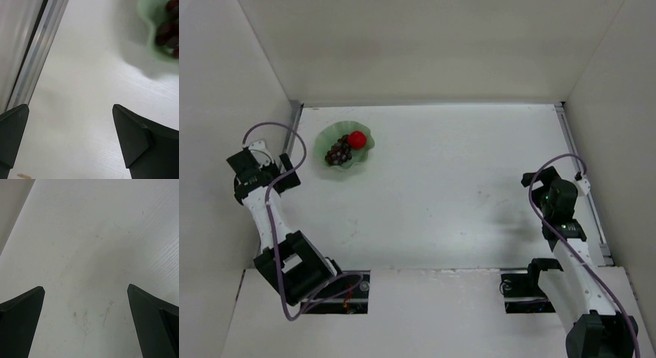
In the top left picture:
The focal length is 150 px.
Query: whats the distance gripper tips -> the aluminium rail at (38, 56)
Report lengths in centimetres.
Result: roughly 17.5 cm
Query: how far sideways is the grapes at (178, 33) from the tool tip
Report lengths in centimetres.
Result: right 15.7 cm
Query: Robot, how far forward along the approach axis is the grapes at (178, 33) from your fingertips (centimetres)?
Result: roughly 11.7 cm
